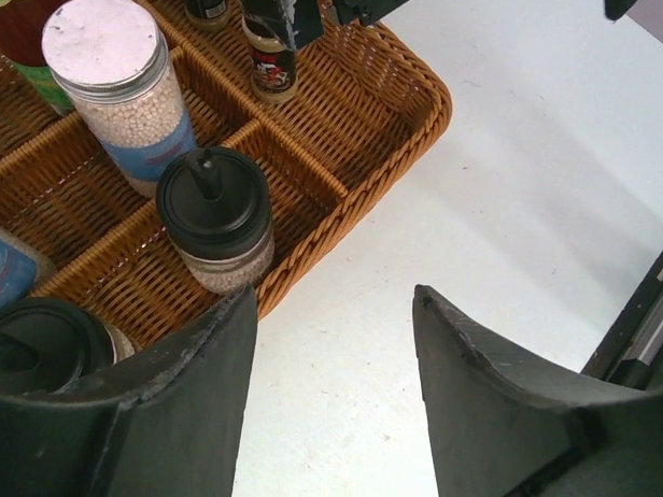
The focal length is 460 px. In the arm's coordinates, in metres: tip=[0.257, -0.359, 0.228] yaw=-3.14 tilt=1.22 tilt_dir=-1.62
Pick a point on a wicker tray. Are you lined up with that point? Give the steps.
Wicker tray: pixel (335, 142)
Spot straight below the gripper: (298, 356)
Error right in the picture: about 0.026 m
Error up in the picture: about 0.179 m
Picture right, in the arm's axes = (cos(yaw), sin(yaw)) = (cos(-3.14), sin(-3.14)) = (-1.000, -0.002)
Picture up, in the arm's axes = (-sin(yaw), cos(yaw)) = (0.002, -1.000)
Move = error right * picture right + error up * picture up = 0.026 * (-1.000, -0.002) + 0.179 * (0.002, -1.000) = (-0.026, -0.179) m
New position = tip + move = (0.257, -0.359) + (-0.026, -0.179) = (0.231, -0.538) m
Length of the move = sqrt((-0.026)^2 + (-0.179)^2) = 0.181 m
Lined up (within 0.02 m)? 0.181 >= 0.02, so no
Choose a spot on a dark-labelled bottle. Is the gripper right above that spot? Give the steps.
Dark-labelled bottle: pixel (15, 4)
Spot straight below the gripper: (298, 356)
Error right in the picture: about -0.170 m
Error up in the picture: about 0.175 m
Picture right, in the arm's axes = (cos(yaw), sin(yaw)) = (cos(-3.14), sin(-3.14)) = (-1.000, -0.002)
Picture up, in the arm's axes = (-sin(yaw), cos(yaw)) = (0.002, -1.000)
Move = error right * picture right + error up * picture up = -0.170 * (-1.000, -0.002) + 0.175 * (0.002, -1.000) = (0.170, -0.175) m
New position = tip + move = (0.257, -0.359) + (0.170, -0.175) = (0.427, -0.534) m
Length of the move = sqrt(0.170^2 + (-0.175)^2) = 0.244 m
Lined up (within 0.02 m)? 0.244 >= 0.02, so no
